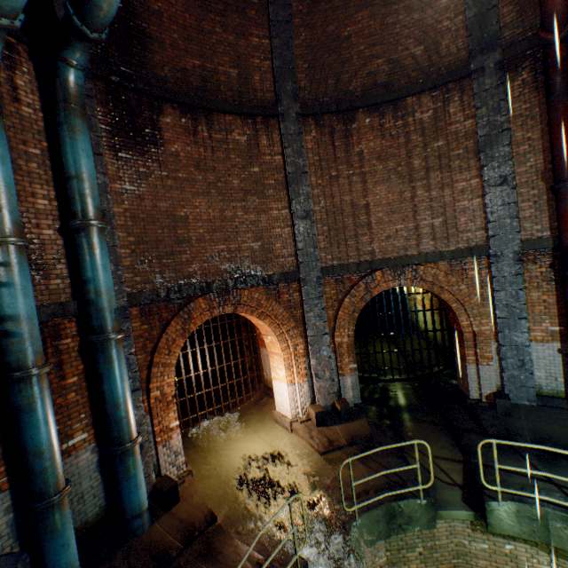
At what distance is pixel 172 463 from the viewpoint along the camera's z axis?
21.9 feet

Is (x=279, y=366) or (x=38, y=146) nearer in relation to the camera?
(x=38, y=146)

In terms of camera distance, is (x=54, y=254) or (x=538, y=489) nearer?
(x=54, y=254)

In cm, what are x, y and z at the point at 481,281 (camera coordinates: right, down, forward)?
(572, -6, 823)

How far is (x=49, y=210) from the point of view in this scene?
17.2 ft

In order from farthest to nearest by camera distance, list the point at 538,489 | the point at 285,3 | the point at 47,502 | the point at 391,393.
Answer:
the point at 391,393 > the point at 285,3 > the point at 538,489 > the point at 47,502

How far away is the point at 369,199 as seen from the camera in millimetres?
8961

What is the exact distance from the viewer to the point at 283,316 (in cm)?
860

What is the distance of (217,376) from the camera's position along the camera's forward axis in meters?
10.5

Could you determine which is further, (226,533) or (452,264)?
(452,264)

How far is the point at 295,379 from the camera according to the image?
29.2 feet

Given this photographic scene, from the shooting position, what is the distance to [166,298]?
6863mm

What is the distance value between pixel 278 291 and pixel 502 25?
915cm

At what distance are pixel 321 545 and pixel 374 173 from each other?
31.0ft

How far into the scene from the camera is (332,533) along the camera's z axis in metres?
5.78

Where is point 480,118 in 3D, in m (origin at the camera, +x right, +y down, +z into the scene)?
(5.33, -4.48, 7.70)

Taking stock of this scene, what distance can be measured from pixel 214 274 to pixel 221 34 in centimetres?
667

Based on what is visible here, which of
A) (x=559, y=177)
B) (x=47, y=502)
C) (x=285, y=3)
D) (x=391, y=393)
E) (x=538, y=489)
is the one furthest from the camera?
(x=391, y=393)

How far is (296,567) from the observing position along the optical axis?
483 centimetres

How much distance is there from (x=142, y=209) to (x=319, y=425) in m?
7.63

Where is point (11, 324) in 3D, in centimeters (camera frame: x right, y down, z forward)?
(-401, 59, 417)

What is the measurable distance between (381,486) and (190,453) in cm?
544

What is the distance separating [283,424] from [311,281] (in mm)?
4650
